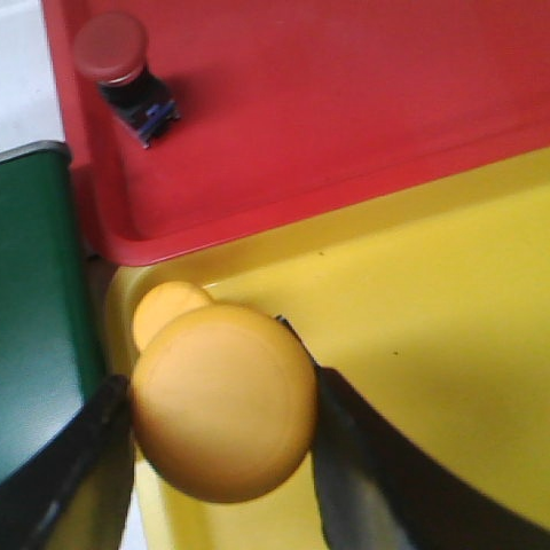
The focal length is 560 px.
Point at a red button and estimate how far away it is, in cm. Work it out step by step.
Pixel: (110, 46)
Opposite edges: (75, 44), (145, 51)
Apparent size = √((145 - 75)² + (51 - 44)²) = 70 px
Real size ≈ 3.7 cm
Depth = focal length · real size / apparent size = 560 · 3.7 / 70 = 29.6 cm
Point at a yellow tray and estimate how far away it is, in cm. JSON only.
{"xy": [439, 291], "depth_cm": 30.2}
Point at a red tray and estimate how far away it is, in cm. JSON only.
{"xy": [321, 105], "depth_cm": 33.9}
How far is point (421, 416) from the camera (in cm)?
28.8
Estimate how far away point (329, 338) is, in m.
0.30
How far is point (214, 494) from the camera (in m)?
0.11
